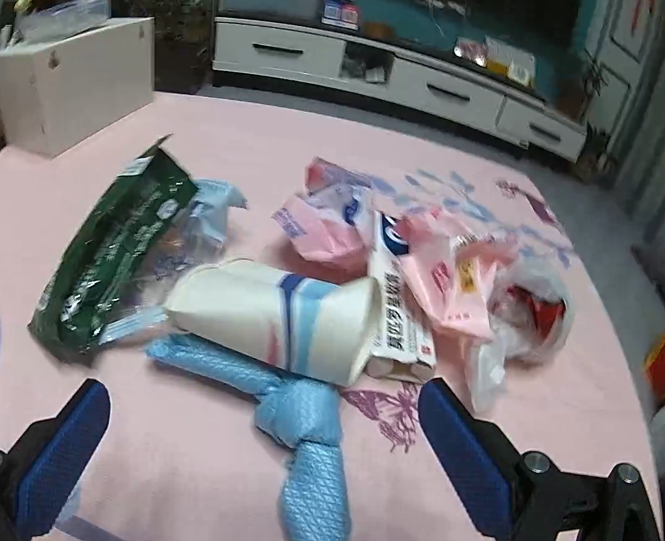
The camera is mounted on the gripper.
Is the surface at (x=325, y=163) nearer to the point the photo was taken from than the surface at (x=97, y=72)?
Yes

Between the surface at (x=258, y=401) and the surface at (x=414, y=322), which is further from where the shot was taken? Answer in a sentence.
The surface at (x=414, y=322) is farther.

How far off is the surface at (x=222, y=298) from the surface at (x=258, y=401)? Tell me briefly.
Around 62 millimeters, point to point.

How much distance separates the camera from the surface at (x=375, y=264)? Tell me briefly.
Somewhere near 253 millimeters.

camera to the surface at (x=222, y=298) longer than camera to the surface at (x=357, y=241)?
No

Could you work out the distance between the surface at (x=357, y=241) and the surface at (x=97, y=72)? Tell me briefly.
~340 millimeters

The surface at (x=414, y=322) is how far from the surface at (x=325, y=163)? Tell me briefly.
About 119 millimeters.

